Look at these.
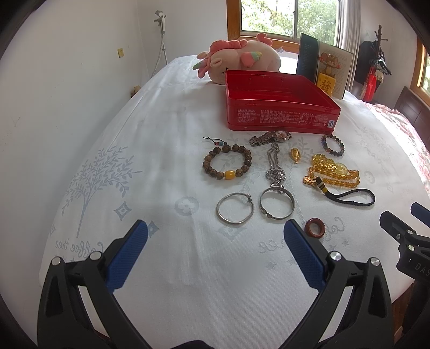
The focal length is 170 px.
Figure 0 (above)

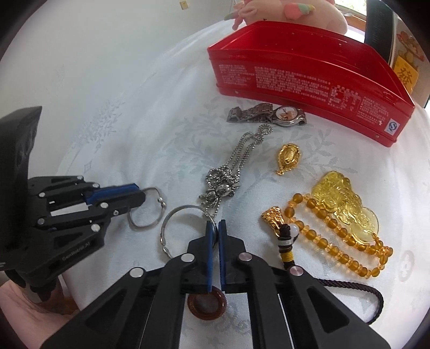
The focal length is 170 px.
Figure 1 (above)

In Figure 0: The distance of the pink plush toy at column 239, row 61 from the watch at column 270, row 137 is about 0.326m.
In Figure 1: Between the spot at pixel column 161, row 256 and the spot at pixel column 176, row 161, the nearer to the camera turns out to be the spot at pixel column 161, row 256.
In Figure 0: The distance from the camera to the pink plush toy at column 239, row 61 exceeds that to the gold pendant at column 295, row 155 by 0.165m.
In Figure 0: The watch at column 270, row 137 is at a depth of 0.282m.
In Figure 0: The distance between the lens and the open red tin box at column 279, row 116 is 0.284m.
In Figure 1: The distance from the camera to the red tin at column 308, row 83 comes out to 0.121m.
